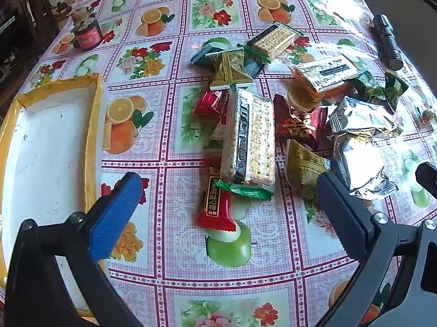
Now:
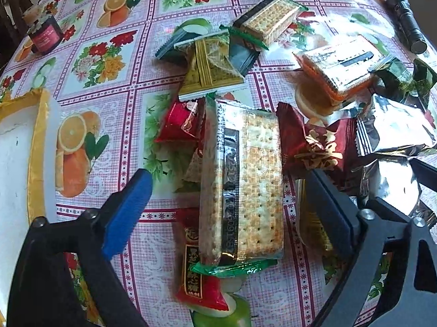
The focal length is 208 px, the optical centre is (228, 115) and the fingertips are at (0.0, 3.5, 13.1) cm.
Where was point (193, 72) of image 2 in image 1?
[220, 73]
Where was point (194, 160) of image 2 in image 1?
[218, 127]
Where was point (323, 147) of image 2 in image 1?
[301, 121]
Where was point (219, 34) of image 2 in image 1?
[237, 50]
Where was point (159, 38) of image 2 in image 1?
[191, 49]
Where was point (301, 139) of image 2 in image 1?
[288, 116]
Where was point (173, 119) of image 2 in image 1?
[205, 101]
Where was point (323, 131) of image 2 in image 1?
[302, 112]
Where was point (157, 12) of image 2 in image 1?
[188, 29]
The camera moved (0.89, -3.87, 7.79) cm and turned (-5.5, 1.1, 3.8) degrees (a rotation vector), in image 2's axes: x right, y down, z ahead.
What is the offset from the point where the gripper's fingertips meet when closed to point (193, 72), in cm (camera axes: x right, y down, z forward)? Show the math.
Match in image 1: (220, 73)
Lens distortion: small
With the camera's turn undone = (220, 73) rotated by (5.5, -1.1, -3.8) degrees = (212, 52)
Shift in y = 52 - 72 = -20 px
Pixels from centre = 52 - 115 = -63 px
Depth = (focal length · move down - pixels from centre · move ahead) / shift = (208 · (-3.87) - (-63) · 7.79) / (-20) = (-804.96 - (-490.77)) / (-20) = -314.19 / (-20) = 15.7 cm
Right of the camera = (x - centre x) · depth / focal length = (193 - 228) · 15.7 / 208 = -2.6 cm
Down from the camera = (y - centre y) · depth / focal length = (72 - 115) · 15.7 / 208 = -3.2 cm
Offset = (right, down, depth) - fingertips = (-2.6, -3.2, 15.7) - (0.0, 3.5, 13.1) = (-2.6, -6.7, 2.6) cm
Between the fingers? no
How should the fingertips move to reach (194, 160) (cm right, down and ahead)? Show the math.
Match in image 1: (218, 127)
Lens distortion: small
With the camera's turn undone = (218, 127) rotated by (5.5, -1.1, -3.8) degrees = (214, 108)
Shift in y = 108 - 160 = -52 px
Pixels from centre = 108 - 115 = -7 px
Depth = (focal length · move down - pixels from centre · move ahead) / shift = (208 · (-3.87) - (-7) · 7.79) / (-52) = (-804.96 - (-54.53)) / (-52) = -750.43 / (-52) = 14.4 cm
Right of the camera = (x - centre x) · depth / focal length = (194 - 228) · 14.4 / 208 = -2.4 cm
Down from the camera = (y - centre y) · depth / focal length = (160 - 115) · 14.4 / 208 = 3.1 cm
Offset = (right, down, depth) - fingertips = (-2.4, 3.1, 14.4) - (0.0, 3.5, 13.1) = (-2.4, -0.4, 1.3) cm
Between the fingers? maybe
